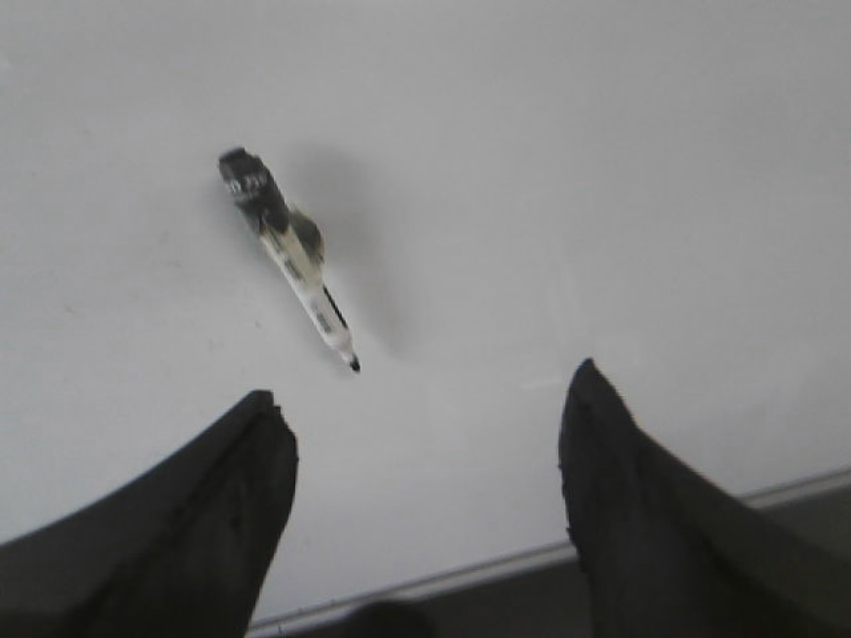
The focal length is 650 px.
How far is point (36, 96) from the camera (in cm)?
29.1
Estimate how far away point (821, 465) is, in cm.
47.1
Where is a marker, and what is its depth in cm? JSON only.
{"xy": [290, 238], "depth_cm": 31.1}
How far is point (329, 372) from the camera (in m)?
0.372
